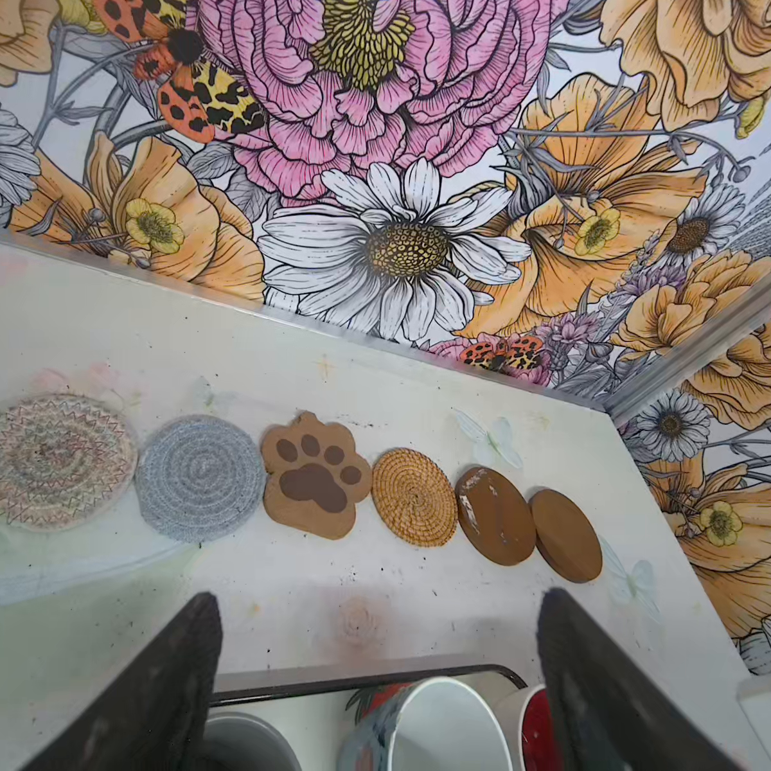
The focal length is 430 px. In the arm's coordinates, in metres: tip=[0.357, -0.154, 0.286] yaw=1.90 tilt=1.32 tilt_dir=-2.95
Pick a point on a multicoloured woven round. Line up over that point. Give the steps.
Multicoloured woven round: at (49, 460)
Where the gripper would land: below the image
Offset right in the image: about -0.140 m
Offset up in the image: about 0.164 m
Image right, in the arm's axes = (cos(yaw), sin(yaw)) = (cos(1.90), sin(1.90)) = (-0.323, 0.946)
Image up, in the arm's axes = (-sin(yaw), cos(yaw)) = (-0.946, -0.323)
Move = offset right * image right + offset up * image up = -0.140 * (-0.323, 0.946) + 0.164 * (-0.946, -0.323) = (-0.110, -0.185) m
Target = tip + move = (0.357, -0.154) + (-0.110, -0.185) = (0.247, -0.339) m
Length of the move = sqrt((-0.110)^2 + (-0.185)^2) = 0.215 m
Lined up before moving (within 0.02 m)? 0.215 >= 0.02, so no
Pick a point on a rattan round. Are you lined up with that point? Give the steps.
Rattan round: at (415, 496)
Where the gripper would land: below the image
Offset right in the image: about 0.182 m
Offset up in the image: about 0.223 m
Image right, in the arm's axes = (cos(yaw), sin(yaw)) = (cos(1.90), sin(1.90)) = (-0.323, 0.946)
Image up, in the arm's axes = (-sin(yaw), cos(yaw)) = (-0.946, -0.323)
Move = offset right * image right + offset up * image up = 0.182 * (-0.323, 0.946) + 0.223 * (-0.946, -0.323) = (-0.270, 0.100) m
Target = tip + move = (0.357, -0.154) + (-0.270, 0.100) = (0.087, -0.054) m
Length of the move = sqrt((-0.270)^2 + 0.100^2) = 0.288 m
Lined up (within 0.02 m)? 0.288 >= 0.02, so no
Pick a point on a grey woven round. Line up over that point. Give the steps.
Grey woven round: at (198, 477)
Where the gripper would land: below the image
Offset right in the image: about -0.035 m
Offset up in the image: about 0.181 m
Image right, in the arm's axes = (cos(yaw), sin(yaw)) = (cos(1.90), sin(1.90)) = (-0.323, 0.946)
Image up, in the arm's axes = (-sin(yaw), cos(yaw)) = (-0.946, -0.323)
Move = offset right * image right + offset up * image up = -0.035 * (-0.323, 0.946) + 0.181 * (-0.946, -0.323) = (-0.160, -0.092) m
Target = tip + move = (0.357, -0.154) + (-0.160, -0.092) = (0.197, -0.246) m
Length of the move = sqrt((-0.160)^2 + (-0.092)^2) = 0.185 m
Lined up before moving (within 0.02 m)? 0.185 >= 0.02, so no
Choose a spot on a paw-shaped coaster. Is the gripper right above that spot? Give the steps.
Paw-shaped coaster: at (315, 477)
Where the gripper would land: below the image
Offset right in the image: about 0.068 m
Offset up in the image: about 0.211 m
Image right, in the arm's axes = (cos(yaw), sin(yaw)) = (cos(1.90), sin(1.90)) = (-0.323, 0.946)
Image up, in the arm's axes = (-sin(yaw), cos(yaw)) = (-0.946, -0.323)
Move = offset right * image right + offset up * image up = 0.068 * (-0.323, 0.946) + 0.211 * (-0.946, -0.323) = (-0.222, -0.004) m
Target = tip + move = (0.357, -0.154) + (-0.222, -0.004) = (0.135, -0.158) m
Length of the move = sqrt((-0.222)^2 + (-0.004)^2) = 0.222 m
Lined up (within 0.02 m)? 0.222 >= 0.02, so no
